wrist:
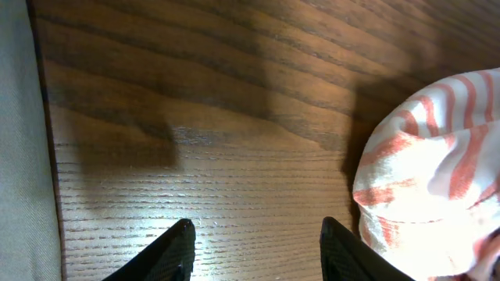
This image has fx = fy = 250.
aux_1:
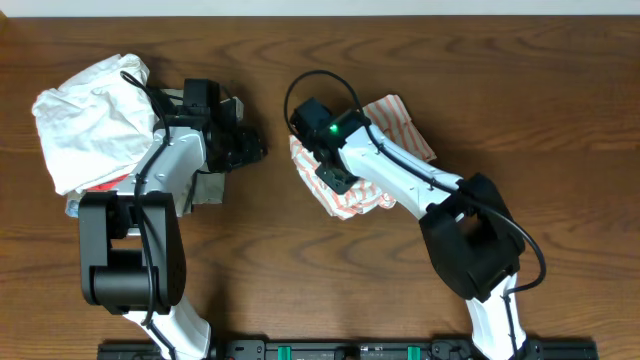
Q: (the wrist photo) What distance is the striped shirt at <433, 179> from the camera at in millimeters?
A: 131 mm
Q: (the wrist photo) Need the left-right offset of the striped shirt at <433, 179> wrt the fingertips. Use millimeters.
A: Right 96 mm
